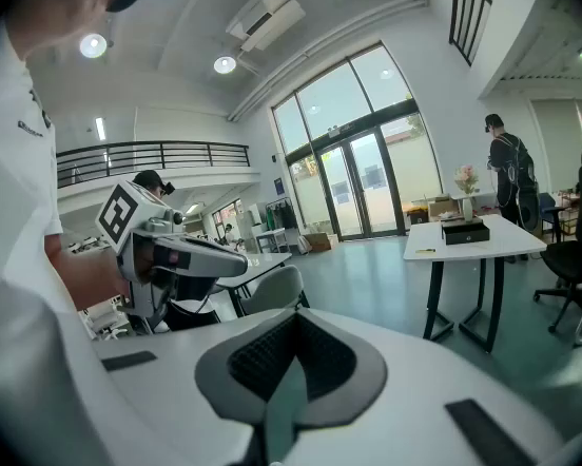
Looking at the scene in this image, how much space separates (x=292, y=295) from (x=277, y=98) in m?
5.294

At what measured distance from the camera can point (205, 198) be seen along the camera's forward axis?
17.777 ft

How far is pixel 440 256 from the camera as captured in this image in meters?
0.539

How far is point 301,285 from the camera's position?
115.7 cm

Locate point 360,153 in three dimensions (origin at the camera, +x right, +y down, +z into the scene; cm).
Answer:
(158.9, -185.7, 326.9)

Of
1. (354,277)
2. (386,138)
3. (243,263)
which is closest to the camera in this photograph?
(243,263)

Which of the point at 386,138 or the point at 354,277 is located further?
the point at 386,138

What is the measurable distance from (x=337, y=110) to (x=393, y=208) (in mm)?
2727

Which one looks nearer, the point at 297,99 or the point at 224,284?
the point at 224,284

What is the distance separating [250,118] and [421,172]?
5.215 m

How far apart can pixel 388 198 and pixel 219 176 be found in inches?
170.56

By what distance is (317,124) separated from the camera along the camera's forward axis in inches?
143.69

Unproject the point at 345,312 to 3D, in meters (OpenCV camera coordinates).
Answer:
(0.563, 0.839, 1.512)

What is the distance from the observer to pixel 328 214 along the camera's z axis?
4181mm

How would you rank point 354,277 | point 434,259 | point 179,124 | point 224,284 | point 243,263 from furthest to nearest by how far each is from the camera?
point 179,124
point 354,277
point 224,284
point 434,259
point 243,263

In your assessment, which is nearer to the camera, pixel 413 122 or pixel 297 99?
pixel 413 122

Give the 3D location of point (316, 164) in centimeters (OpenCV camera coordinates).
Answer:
(67.2, -180.3, 397.5)

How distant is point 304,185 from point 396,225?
2.652 meters

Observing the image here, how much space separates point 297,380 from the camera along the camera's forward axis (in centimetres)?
90.8

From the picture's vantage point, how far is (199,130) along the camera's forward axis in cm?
382.5

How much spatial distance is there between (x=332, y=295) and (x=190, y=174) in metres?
4.063

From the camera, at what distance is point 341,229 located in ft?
13.401

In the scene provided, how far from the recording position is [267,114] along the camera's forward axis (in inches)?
163.92
